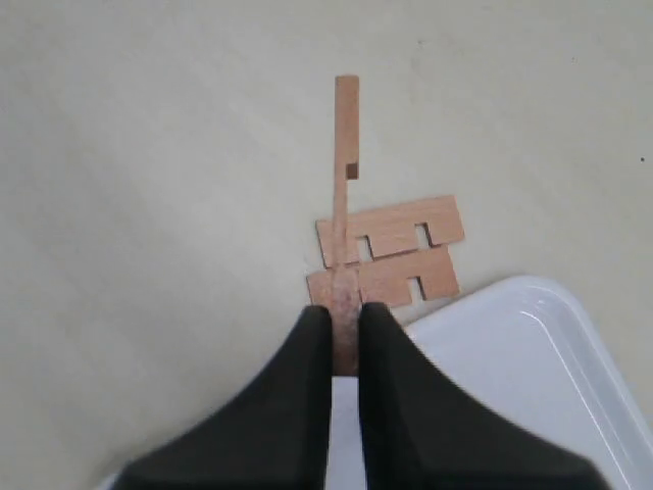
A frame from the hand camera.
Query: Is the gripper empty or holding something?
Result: Holding something
Query: Which is more close to camera, the spot at <554, 20> or the white tray seen at <531, 347>? Use a full sentence.
Result: For the spot at <554, 20> versus the white tray seen at <531, 347>, closer to the camera is the white tray seen at <531, 347>.
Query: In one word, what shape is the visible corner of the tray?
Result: Rounded
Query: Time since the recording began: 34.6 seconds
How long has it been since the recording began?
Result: It has been 34.6 seconds since the recording began.
Query: what depth is the spot at <632, 330> at
Answer in mm. A rough figure will do. Use a full sentence.
Result: The photo places the spot at <632, 330> at a depth of 260 millimetres.
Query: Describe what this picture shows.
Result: A dark two-fingered gripper holds a thin light-brown strip above two notched pieces of the same colour, with a white tray below on a pale surface.
Query: How far into the scene is the spot at <574, 434>, counting from the camera, in mm? A rough figure will do. Use a full sentence.
Result: In this image, the depth of the spot at <574, 434> is roughly 247 millimetres.
